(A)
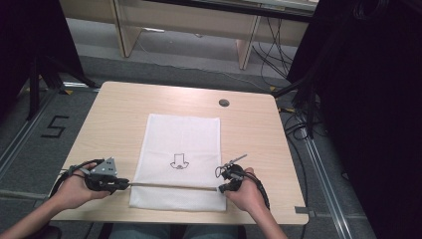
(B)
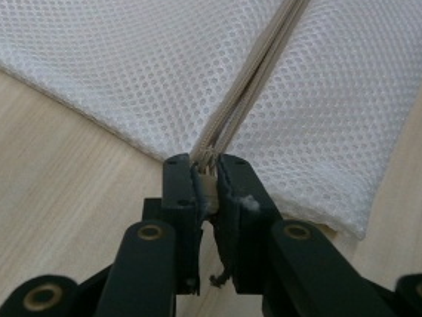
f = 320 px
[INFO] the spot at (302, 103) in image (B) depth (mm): 164
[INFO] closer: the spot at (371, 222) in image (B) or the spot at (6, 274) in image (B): spot at (6, 274) in image (B)
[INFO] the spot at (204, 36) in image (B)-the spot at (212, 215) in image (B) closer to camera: spot at (212, 215) in image (B)
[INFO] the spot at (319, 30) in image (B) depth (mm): 179
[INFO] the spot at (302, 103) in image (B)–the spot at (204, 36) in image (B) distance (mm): 66
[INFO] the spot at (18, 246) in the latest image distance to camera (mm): 129
